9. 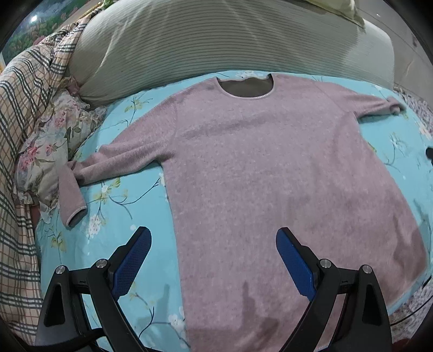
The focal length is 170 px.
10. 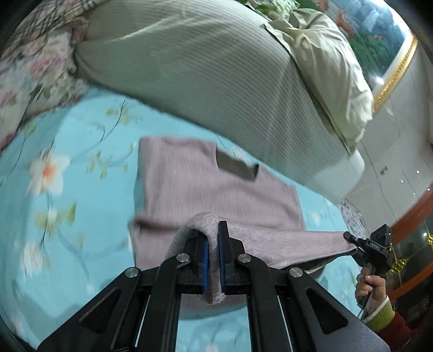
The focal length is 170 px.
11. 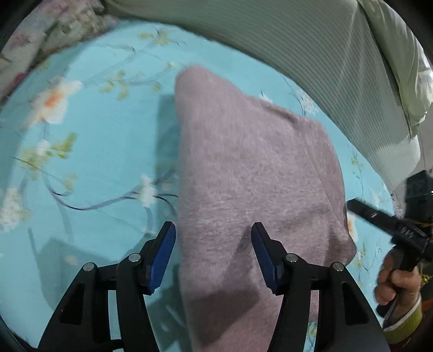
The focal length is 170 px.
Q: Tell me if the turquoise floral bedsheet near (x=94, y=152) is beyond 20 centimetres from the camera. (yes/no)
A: no
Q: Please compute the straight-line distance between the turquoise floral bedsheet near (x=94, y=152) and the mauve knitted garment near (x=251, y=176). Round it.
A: 17 centimetres
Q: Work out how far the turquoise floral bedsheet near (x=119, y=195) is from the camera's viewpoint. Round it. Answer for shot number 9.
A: 29 centimetres
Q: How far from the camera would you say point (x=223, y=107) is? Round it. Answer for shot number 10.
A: 44 centimetres
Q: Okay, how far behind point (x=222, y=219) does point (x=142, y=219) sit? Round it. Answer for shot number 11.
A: 2 centimetres
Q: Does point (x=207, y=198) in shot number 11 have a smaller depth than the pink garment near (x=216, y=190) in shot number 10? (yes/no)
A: yes
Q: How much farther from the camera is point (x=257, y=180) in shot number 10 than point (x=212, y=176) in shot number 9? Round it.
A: 17 centimetres
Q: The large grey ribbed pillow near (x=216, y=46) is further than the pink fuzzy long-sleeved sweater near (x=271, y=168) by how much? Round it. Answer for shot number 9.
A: 10 centimetres
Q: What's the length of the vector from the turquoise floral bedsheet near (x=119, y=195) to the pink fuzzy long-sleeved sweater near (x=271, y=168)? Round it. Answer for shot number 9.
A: 28 centimetres
